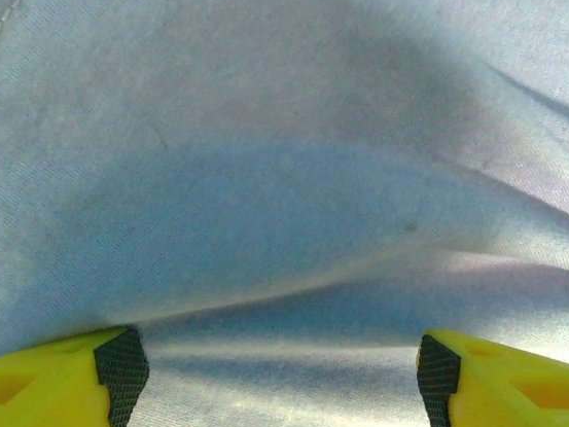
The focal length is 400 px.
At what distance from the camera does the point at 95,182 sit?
86 mm

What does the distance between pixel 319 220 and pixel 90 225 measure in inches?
2.11

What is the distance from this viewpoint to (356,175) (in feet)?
0.333

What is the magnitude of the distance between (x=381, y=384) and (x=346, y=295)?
0.090ft

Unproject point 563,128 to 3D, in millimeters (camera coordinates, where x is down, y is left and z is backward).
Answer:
(-24, -79, -115)

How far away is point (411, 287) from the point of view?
0.357 ft

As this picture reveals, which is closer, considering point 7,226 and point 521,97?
point 7,226

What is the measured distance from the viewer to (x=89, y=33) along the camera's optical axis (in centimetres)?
8.2

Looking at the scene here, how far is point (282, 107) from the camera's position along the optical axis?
3.73 inches

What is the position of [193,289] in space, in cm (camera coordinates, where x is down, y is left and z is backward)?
(1.8, 2.1, -9.4)

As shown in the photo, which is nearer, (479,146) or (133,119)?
(133,119)

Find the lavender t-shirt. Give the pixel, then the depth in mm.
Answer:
(268, 162), 95 mm

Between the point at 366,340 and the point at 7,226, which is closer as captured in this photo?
the point at 7,226

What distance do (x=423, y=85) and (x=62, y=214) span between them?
92 mm

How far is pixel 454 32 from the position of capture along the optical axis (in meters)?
0.104

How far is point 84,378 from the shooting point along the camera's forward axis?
0.072 m

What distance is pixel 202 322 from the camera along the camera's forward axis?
0.315ft

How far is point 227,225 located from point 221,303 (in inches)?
0.74
